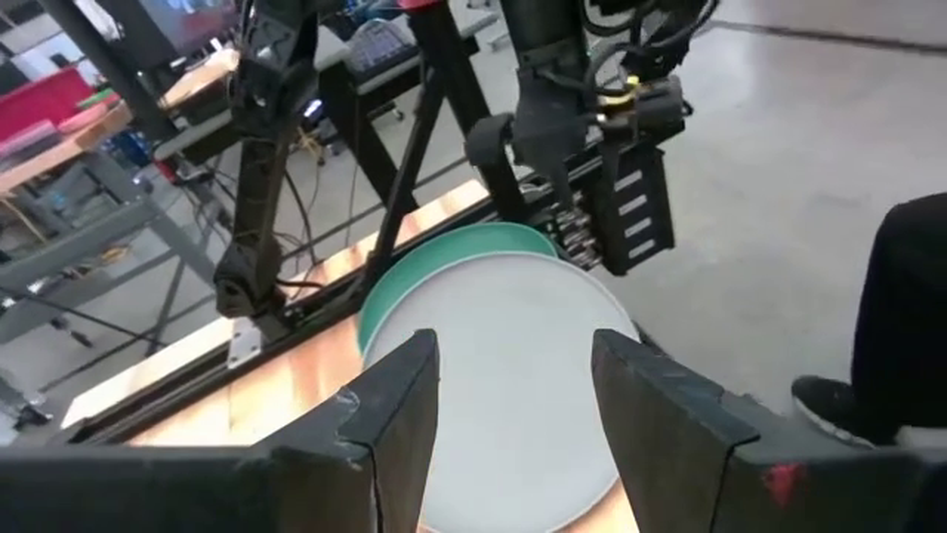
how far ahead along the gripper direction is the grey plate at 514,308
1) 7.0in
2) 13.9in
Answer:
2
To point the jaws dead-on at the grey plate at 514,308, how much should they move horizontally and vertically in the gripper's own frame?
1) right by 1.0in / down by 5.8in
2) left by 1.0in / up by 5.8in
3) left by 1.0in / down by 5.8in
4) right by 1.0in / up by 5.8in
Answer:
1
